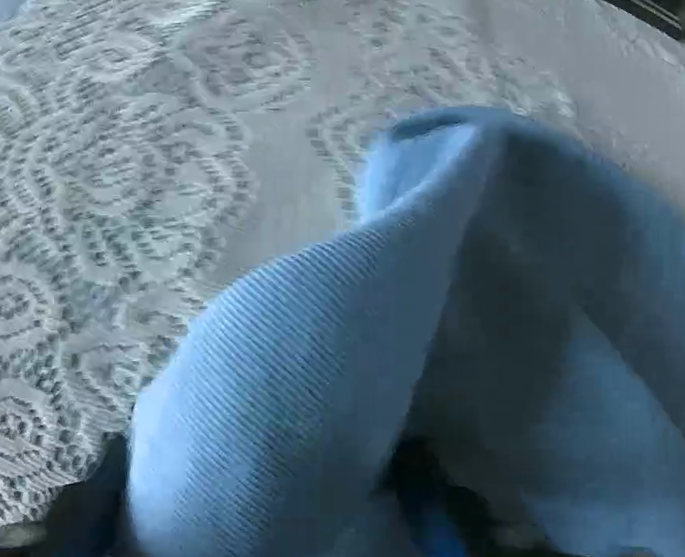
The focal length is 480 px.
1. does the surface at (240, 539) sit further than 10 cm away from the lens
nope
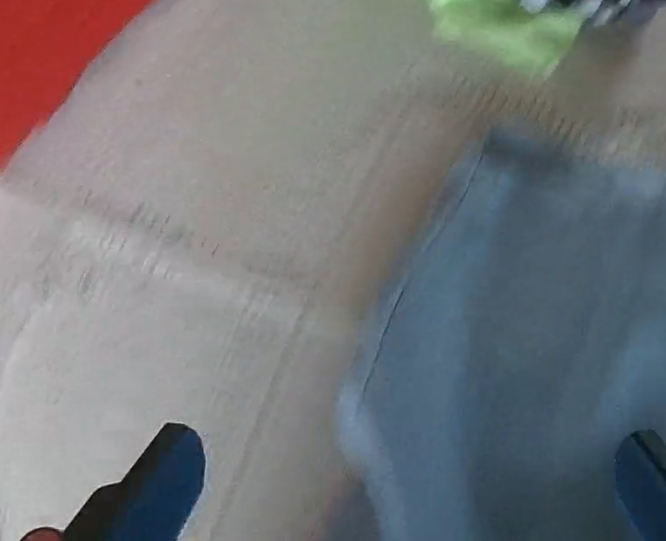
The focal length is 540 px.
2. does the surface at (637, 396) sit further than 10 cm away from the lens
yep
